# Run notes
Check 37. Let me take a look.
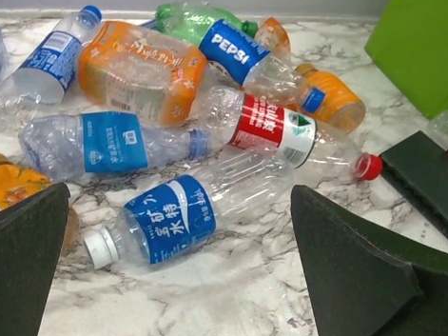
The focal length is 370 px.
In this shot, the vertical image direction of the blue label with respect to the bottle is down.
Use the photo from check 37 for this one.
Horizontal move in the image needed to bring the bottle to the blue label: right.
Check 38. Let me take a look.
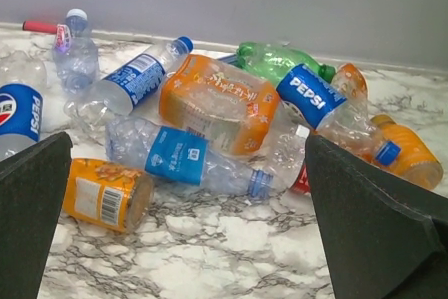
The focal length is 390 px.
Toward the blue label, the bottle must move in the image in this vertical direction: down.
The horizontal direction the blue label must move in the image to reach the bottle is left.
